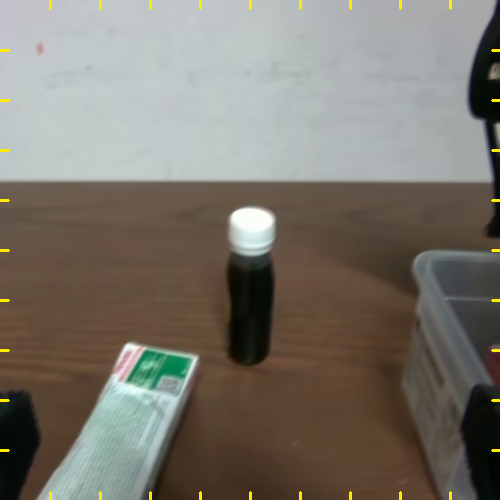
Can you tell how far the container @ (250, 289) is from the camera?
Approx. 0.302 metres
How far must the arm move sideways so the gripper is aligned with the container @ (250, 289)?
0.008 metres right
